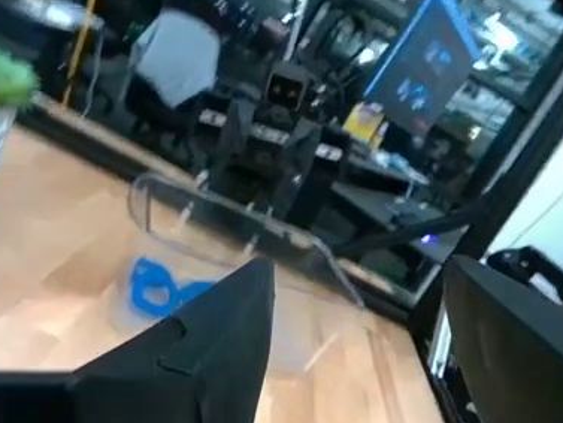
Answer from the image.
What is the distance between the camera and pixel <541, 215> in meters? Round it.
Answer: roughly 3.00 m
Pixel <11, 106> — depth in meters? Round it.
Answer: roughly 0.42 m
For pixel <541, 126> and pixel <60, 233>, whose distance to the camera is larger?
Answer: pixel <541, 126>
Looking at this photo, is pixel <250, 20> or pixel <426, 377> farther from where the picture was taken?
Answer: pixel <250, 20>
